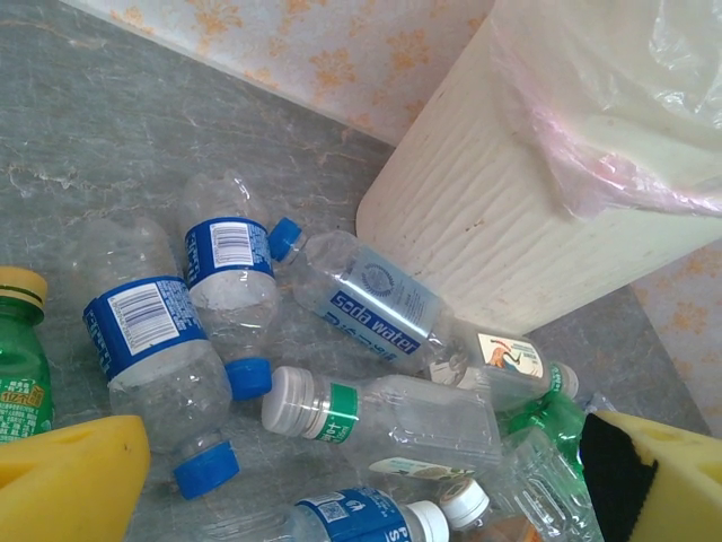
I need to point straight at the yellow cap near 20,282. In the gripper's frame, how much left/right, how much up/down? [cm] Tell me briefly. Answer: Go 16.9 centimetres to the left and 2.8 centimetres down.
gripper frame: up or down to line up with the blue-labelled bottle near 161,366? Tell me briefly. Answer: The gripper should go down.
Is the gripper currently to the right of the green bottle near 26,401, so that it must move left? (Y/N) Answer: Y
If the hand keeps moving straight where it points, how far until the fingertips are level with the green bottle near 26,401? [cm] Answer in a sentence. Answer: To be level with the green bottle near 26,401, the gripper must still advance 7.0 centimetres.
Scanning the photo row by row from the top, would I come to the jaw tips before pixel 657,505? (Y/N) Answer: Y.
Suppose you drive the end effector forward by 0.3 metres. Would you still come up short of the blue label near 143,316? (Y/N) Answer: N
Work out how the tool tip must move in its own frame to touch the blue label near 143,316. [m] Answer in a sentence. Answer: The gripper should go 0.111 metres to the left, 0.047 metres down and 0.123 metres forward.
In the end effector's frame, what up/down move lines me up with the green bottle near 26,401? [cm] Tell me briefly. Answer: You'd move 5.6 centimetres down.
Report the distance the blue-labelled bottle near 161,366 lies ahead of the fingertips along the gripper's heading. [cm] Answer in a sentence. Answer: To be level with the blue-labelled bottle near 161,366, the gripper must still advance 10.8 centimetres.
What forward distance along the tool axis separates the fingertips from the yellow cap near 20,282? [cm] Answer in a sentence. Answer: The gripper's remaining advance to be level with the yellow cap near 20,282 is 12.2 centimetres.
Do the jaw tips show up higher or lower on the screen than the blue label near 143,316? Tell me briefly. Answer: The jaw tips are lower in the picture.
